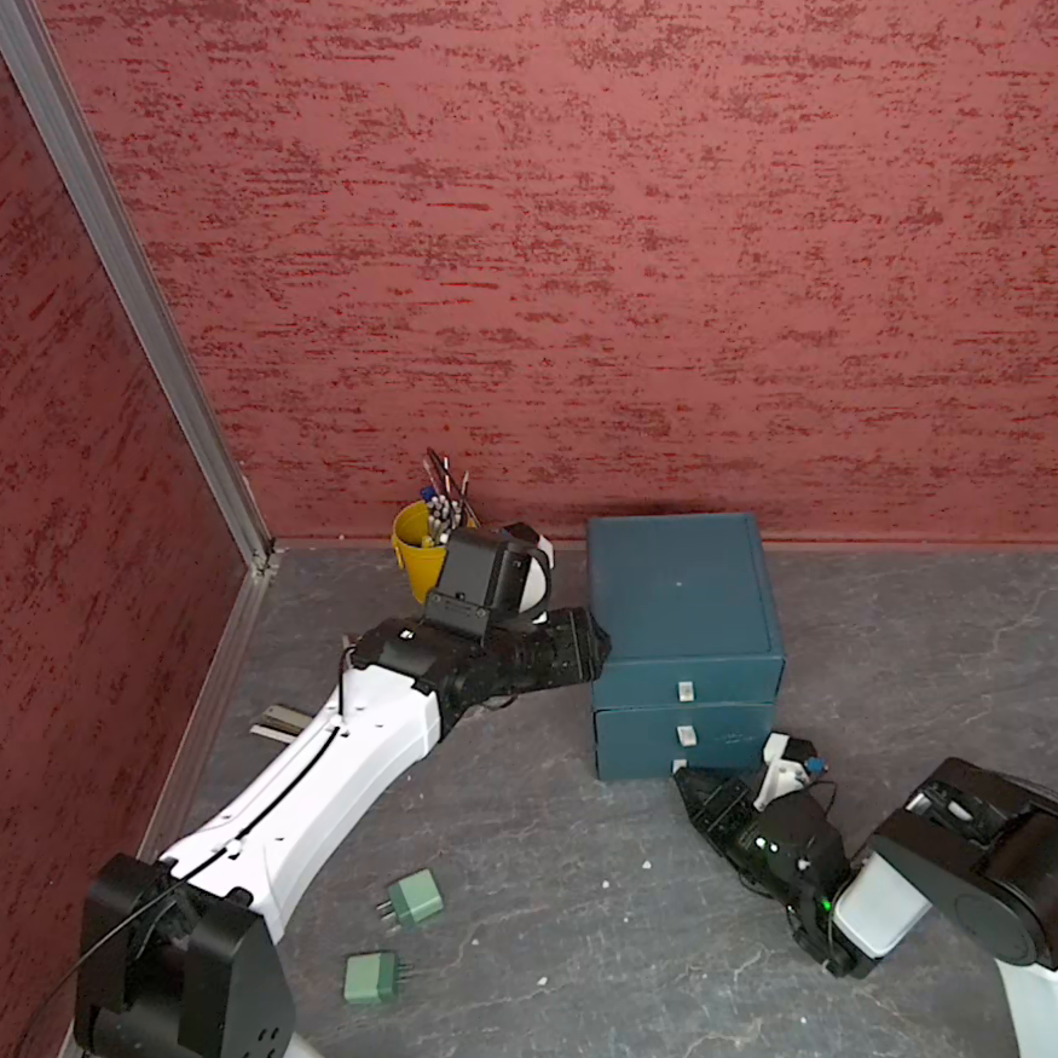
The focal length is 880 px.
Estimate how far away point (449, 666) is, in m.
0.584
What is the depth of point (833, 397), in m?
1.083
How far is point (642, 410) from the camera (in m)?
1.095
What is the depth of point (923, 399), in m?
1.088
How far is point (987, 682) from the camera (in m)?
1.095
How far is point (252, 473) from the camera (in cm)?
118.1
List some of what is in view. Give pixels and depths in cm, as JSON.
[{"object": "pens in bucket", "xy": [450, 508], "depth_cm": 103.0}, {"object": "yellow pen bucket", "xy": [409, 525], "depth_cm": 113.0}]
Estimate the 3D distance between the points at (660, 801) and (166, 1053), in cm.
60.2
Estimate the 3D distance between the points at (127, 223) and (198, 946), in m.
0.818
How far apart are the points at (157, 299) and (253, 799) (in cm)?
73.7
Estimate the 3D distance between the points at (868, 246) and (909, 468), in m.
0.331
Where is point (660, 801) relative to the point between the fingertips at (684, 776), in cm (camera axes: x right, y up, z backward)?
-2.6, -3.0, -1.8
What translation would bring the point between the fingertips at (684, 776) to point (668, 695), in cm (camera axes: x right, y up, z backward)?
-2.3, 9.8, 11.1
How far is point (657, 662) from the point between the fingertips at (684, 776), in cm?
19.1
